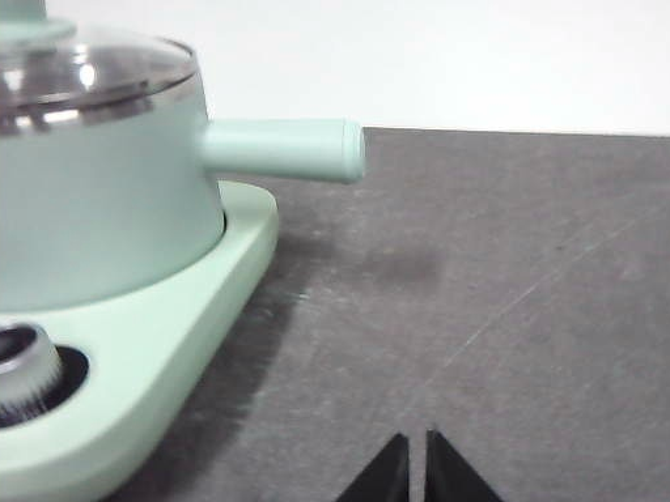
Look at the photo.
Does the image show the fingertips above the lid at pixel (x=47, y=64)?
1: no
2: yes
1
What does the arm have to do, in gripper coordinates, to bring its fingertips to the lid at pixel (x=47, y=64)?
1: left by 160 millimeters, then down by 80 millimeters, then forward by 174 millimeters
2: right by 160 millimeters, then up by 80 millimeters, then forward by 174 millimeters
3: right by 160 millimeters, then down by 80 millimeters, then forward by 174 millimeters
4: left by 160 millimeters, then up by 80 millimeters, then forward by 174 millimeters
4
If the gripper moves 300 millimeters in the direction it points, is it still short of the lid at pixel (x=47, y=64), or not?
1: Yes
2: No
2
